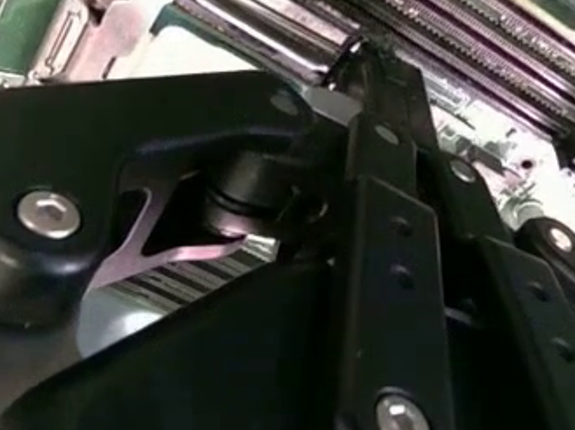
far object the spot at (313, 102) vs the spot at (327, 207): spot at (313, 102)
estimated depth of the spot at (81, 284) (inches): 3.0
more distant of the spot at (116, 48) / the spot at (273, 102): spot at (116, 48)
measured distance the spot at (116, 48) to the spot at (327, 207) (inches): 3.3
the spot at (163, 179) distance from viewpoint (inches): 3.9
